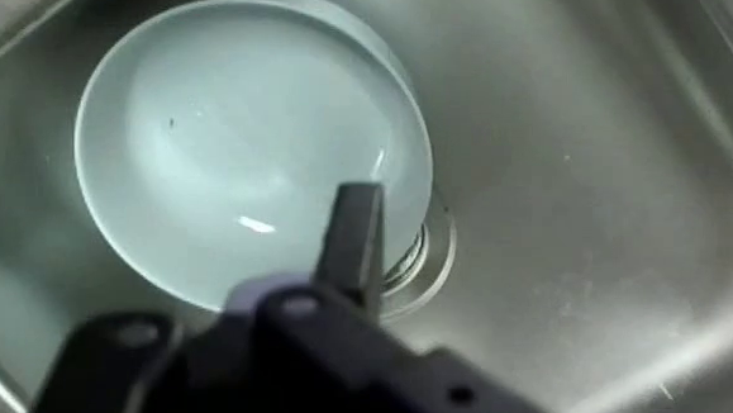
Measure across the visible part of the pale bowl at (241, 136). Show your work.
True size ≈ 18.1 cm
Edge pixels: (76, 171), (425, 126)
Size in pixels = √((425 - 76)² + (171 - 126)²) = 352 px
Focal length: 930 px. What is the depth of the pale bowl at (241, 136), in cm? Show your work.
Distance from the camera = focal length · true size / size in pixels = 930 · 18.1 / 352 = 47.8 cm
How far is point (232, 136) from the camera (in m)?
0.529
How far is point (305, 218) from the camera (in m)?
0.542
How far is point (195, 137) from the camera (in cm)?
52.8
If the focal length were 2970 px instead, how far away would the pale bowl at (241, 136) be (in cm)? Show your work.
Distance from the camera = focal length · true size / size in pixels = 2970 · 18.1 / 352 = 152.7 cm
